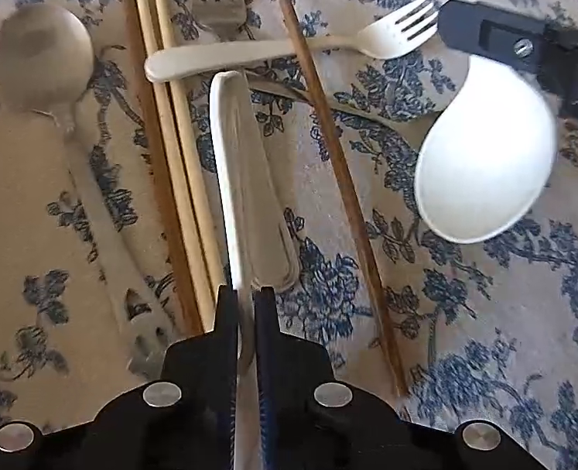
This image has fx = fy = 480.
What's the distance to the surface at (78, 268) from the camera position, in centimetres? 15.0 centimetres
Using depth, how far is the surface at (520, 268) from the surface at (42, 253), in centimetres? 19.3 centimetres
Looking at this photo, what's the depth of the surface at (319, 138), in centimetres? 19.3 centimetres
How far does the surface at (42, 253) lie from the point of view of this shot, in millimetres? 148 millimetres
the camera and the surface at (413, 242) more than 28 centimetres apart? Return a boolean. false
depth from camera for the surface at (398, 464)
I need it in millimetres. 67 millimetres
